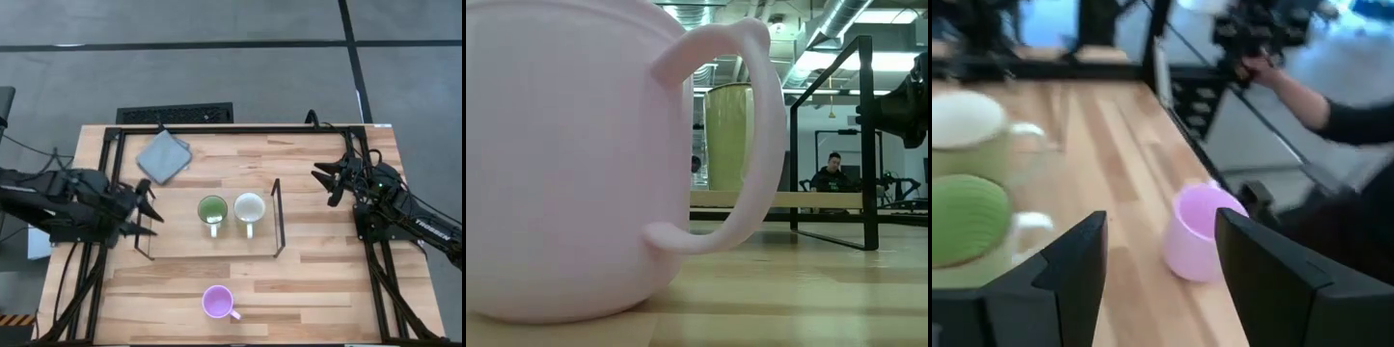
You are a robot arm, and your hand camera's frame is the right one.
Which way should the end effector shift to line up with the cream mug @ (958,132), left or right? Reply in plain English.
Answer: From the hand's current position, the cream mug @ (958,132) is to the left.
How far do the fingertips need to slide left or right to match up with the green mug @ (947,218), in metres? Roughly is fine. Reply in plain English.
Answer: Laterally, the green mug @ (947,218) lies away from the gripper tips by 0.15 metres left.
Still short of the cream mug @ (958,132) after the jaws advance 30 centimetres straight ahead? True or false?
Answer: false
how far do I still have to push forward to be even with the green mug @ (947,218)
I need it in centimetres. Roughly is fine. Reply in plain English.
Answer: Along the gripper's pointing direction, the green mug @ (947,218) lies ahead of the fingertips by 13 centimetres.
